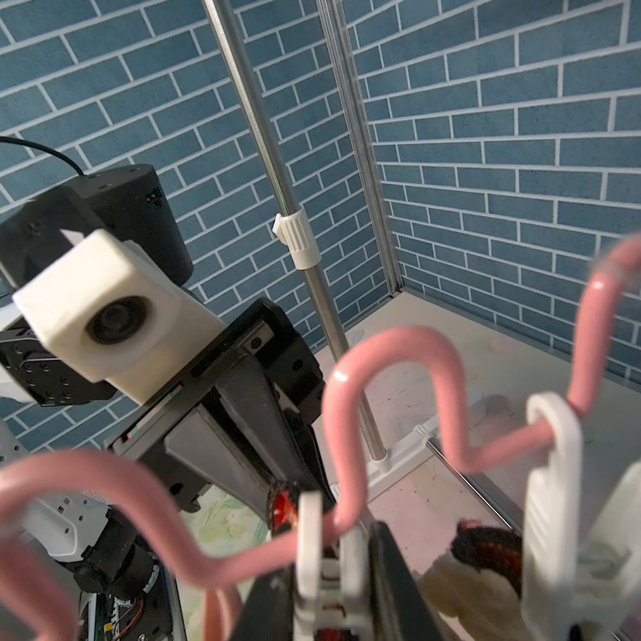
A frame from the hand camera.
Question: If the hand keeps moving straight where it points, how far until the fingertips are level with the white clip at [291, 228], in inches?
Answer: Approx. 11.3 inches.

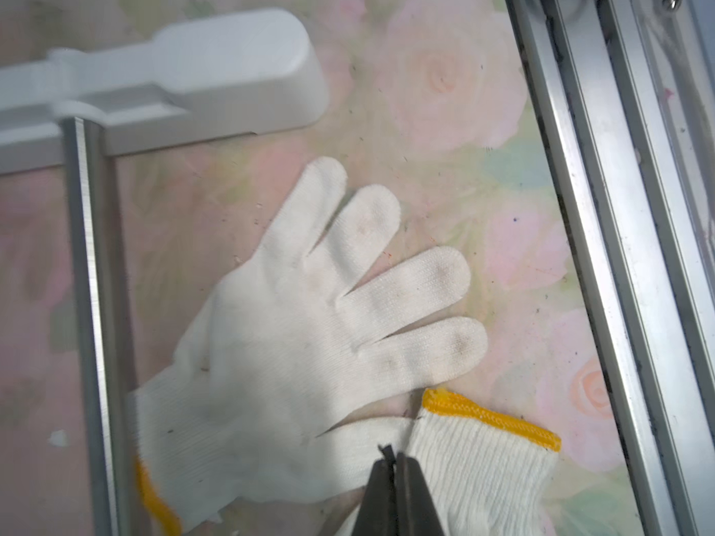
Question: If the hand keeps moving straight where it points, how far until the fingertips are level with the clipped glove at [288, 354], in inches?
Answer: Approx. 3.1 inches.

